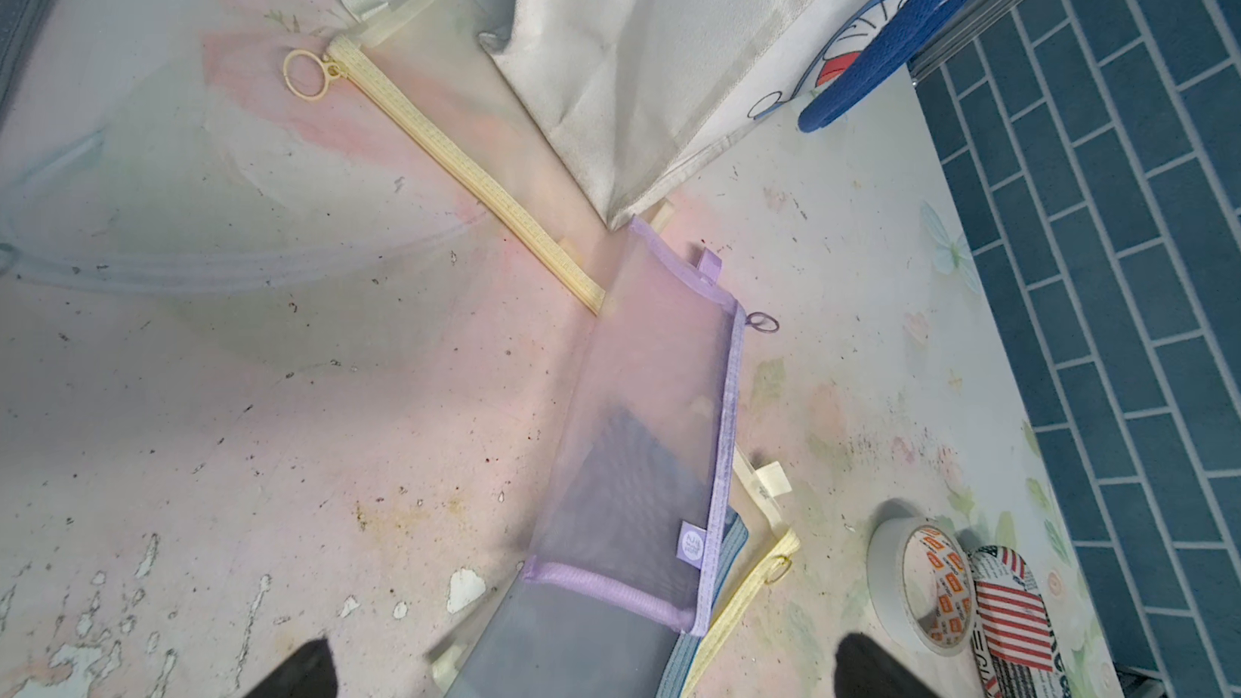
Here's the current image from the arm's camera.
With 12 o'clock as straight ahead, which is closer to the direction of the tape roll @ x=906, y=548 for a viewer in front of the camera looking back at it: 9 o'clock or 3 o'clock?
9 o'clock
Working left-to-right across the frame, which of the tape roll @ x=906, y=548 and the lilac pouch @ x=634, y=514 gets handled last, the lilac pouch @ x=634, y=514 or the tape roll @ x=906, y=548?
The tape roll
